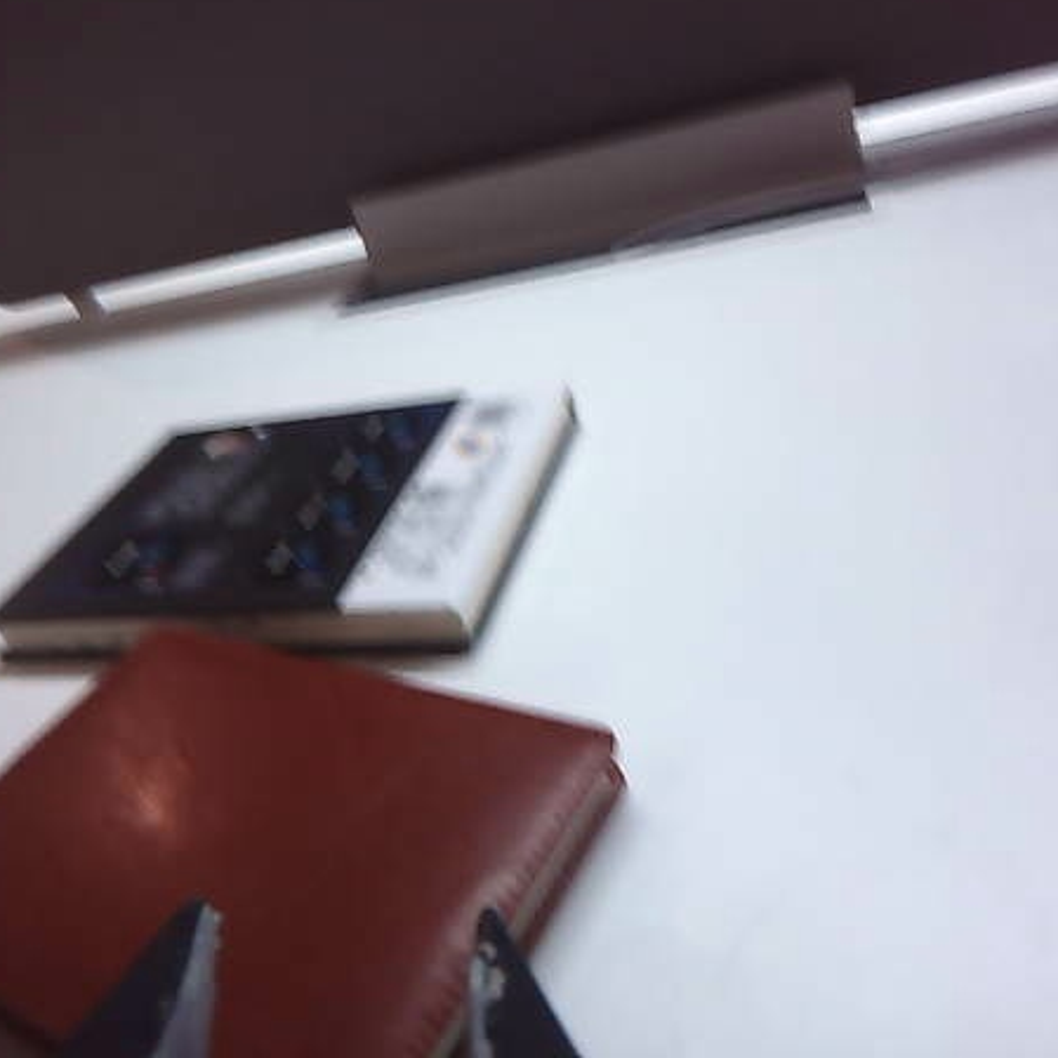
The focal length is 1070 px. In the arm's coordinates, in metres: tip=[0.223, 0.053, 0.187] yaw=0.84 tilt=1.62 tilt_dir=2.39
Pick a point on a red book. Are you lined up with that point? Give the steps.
Red book: at (258, 844)
Going straight down, the gripper lands: below the image
Gap right in the image: about -0.103 m
Gap up in the image: about 0.167 m
Image right, in the arm's axes = (cos(yaw), sin(yaw)) = (cos(0.84), sin(0.84)) = (0.667, 0.745)
Image up, in the arm's axes = (-sin(yaw), cos(yaw)) = (-0.745, 0.667)
Move = gap right * image right + gap up * image up = -0.103 * (0.667, 0.745) + 0.167 * (-0.745, 0.667) = (-0.193, 0.035) m
Target = tip + move = (0.223, 0.053) + (-0.193, 0.035) = (0.030, 0.088) m
Distance to move = sqrt((-0.193)^2 + 0.035^2) = 0.196 m
Lined up (within 0.02 m)? 0.196 >= 0.02, so no
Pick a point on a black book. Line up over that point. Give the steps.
Black book: at (291, 519)
Going straight down, the gripper lands: below the image
Gap right in the image: about -0.114 m
Gap up in the image: about 0.354 m
Image right, in the arm's axes = (cos(yaw), sin(yaw)) = (cos(0.84), sin(0.84)) = (0.667, 0.745)
Image up, in the arm's axes = (-sin(yaw), cos(yaw)) = (-0.745, 0.667)
Move = gap right * image right + gap up * image up = -0.114 * (0.667, 0.745) + 0.354 * (-0.745, 0.667) = (-0.340, 0.151) m
Target = tip + move = (0.223, 0.053) + (-0.340, 0.151) = (-0.117, 0.204) m
Distance to move = sqrt((-0.340)^2 + 0.151^2) = 0.372 m
Lined up before the move (within 0.02 m)? 0.372 >= 0.02, so no
